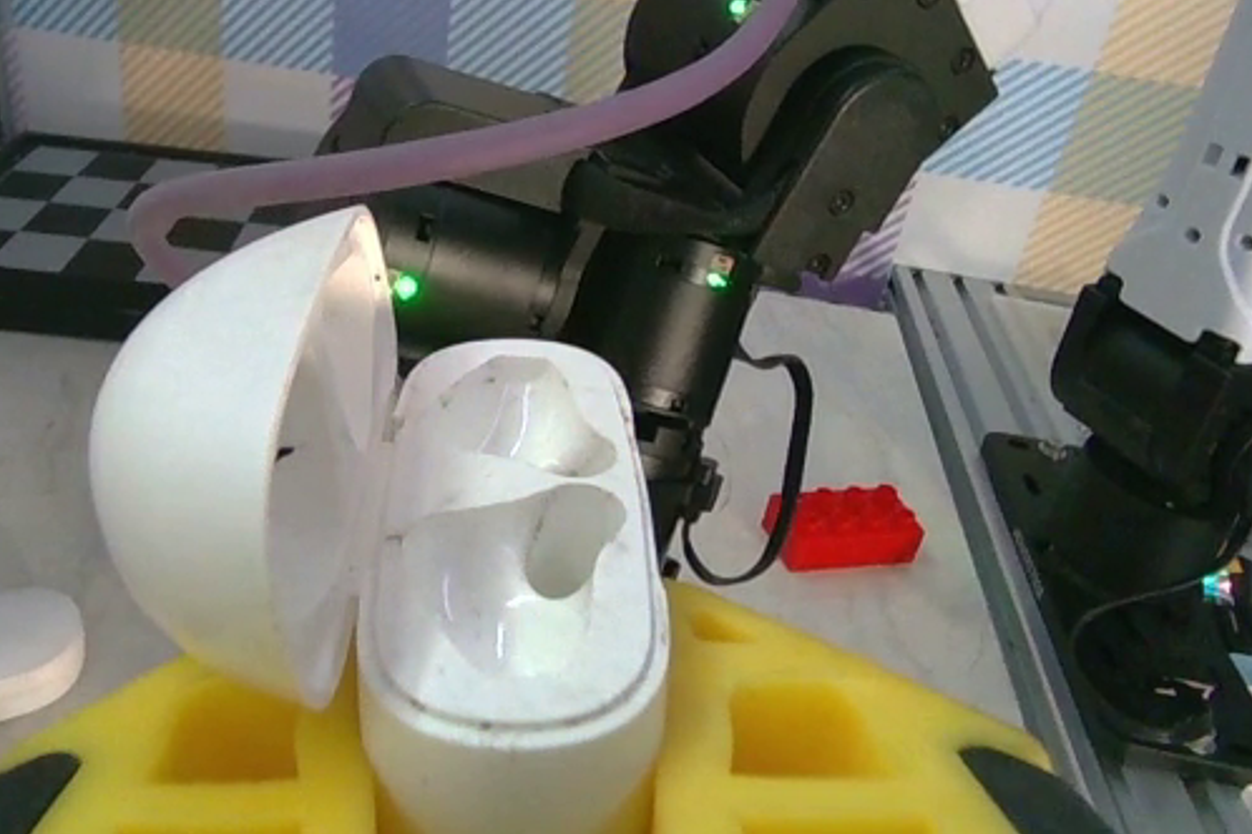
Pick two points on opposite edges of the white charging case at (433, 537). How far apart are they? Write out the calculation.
Real span ≈ 4.2 cm
Endpoints: (156, 309), (662, 726)
Apparent span = √((662 - 156)² + (726 - 309)²) = 656 px
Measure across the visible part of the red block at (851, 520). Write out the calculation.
Real span ≈ 3.5 cm
Endpoints: (849, 488), (854, 565)
Apparent span = √((854 - 849)² + (565 - 488)²) = 77 px
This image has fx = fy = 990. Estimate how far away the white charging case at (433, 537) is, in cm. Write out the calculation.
Depth = focal length · real span / apparent span = 990 · 4.2 / 656 = 6.3 cm
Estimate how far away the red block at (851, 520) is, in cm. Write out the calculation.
Depth = focal length · real span / apparent span = 990 · 3.5 / 77 = 45.0 cm
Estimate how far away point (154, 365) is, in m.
0.061
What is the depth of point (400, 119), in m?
0.213
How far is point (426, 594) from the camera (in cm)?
6.3
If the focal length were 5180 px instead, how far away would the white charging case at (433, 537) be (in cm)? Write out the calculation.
Depth = focal length · real span / apparent span = 5180 · 4.2 / 656 = 33.2 cm
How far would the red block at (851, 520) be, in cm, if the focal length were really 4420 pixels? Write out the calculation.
Depth = focal length · real span / apparent span = 4420 · 3.5 / 77 = 200.9 cm
